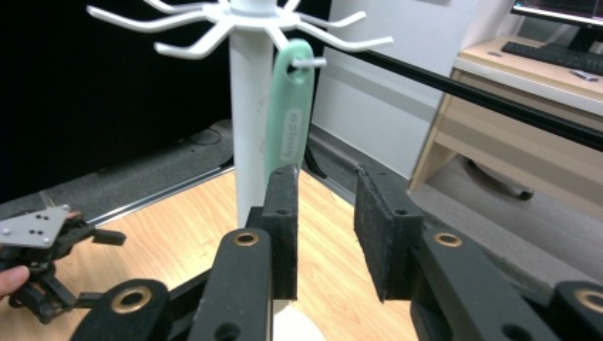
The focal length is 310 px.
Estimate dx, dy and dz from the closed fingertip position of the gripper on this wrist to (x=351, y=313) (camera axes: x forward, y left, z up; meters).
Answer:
(0.351, -0.068, -0.209)

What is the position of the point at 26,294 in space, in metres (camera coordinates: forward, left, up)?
(0.347, 0.310, -0.141)

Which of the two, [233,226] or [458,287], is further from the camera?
[233,226]

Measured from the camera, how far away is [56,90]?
1.077 meters

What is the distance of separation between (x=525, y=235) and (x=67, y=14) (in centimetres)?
205.0

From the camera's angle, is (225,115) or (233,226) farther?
(225,115)

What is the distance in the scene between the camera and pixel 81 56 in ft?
3.546

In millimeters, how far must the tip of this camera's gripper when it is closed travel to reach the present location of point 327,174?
1623

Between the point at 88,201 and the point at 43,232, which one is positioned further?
the point at 88,201

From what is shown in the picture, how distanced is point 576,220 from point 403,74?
129.3 cm

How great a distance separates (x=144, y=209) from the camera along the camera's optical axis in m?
0.590

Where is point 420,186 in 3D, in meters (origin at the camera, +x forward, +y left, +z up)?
(1.682, -0.650, -0.091)

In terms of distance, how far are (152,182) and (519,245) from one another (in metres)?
1.744

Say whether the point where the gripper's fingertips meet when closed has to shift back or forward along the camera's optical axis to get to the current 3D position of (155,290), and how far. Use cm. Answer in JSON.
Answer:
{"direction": "back", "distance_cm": 5.6}

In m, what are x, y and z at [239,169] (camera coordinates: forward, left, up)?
(0.172, 0.034, 0.000)

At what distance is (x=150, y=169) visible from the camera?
156.3 cm

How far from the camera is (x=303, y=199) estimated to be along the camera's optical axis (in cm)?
65.2

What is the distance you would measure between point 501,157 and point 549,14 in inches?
23.94

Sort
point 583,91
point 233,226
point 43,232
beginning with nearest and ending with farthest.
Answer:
point 43,232
point 233,226
point 583,91

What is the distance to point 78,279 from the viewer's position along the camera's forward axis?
46.6cm

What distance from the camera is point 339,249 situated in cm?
55.6

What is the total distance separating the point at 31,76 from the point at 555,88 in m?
1.739

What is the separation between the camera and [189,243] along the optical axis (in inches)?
21.13

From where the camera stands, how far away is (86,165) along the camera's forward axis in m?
1.296

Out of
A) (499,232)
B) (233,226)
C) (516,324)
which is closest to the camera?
(516,324)

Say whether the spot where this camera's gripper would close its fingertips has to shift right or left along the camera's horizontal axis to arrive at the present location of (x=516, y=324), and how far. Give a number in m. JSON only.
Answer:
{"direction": "right", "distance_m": 0.024}

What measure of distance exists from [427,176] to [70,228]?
1.659 meters
